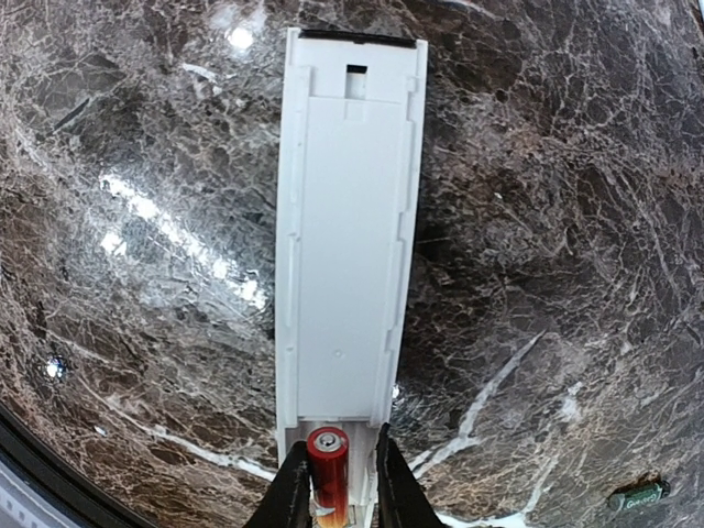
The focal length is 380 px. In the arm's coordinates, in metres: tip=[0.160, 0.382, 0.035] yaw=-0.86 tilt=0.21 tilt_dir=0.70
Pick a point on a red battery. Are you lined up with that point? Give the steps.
Red battery: at (328, 442)
Going straight down, the gripper lands at: (343, 456)
Error right in the picture ~ -0.003 m
Error up in the picture ~ 0.010 m
Picture right, in the arm's axes = (cos(yaw), sin(yaw)) = (cos(-0.86), sin(-0.86)) = (0.652, -0.758)
Picture up, in the arm's axes = (-sin(yaw), cos(yaw)) = (0.758, 0.652)
Move = error right * picture right + error up * picture up = -0.003 * (0.652, -0.758) + 0.010 * (0.758, 0.652) = (0.006, 0.009) m
Goal = tip + move = (0.160, 0.382) + (0.006, 0.009) = (0.166, 0.391) m
Distance to move = sqrt(0.006**2 + 0.009**2) = 0.011 m
Lined up (within 0.02 m)? 0.011 < 0.02, so yes
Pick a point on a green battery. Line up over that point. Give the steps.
Green battery: at (629, 497)
Going straight down, the gripper lands at: (343, 456)
Error right in the picture ~ 0.141 m
Error up in the picture ~ -0.068 m
Picture right, in the arm's axes = (cos(yaw), sin(yaw)) = (cos(-0.86), sin(-0.86)) = (0.652, -0.758)
Picture up, in the arm's axes = (-sin(yaw), cos(yaw)) = (0.758, 0.652)
Move = error right * picture right + error up * picture up = 0.141 * (0.652, -0.758) + (-0.068) * (0.758, 0.652) = (0.040, -0.151) m
Goal = tip + move = (0.160, 0.382) + (0.040, -0.151) = (0.200, 0.231) m
Distance to move = sqrt(0.040**2 + (-0.151)**2) = 0.156 m
Lined up before the move (within 0.02 m)? 0.156 >= 0.02, so no
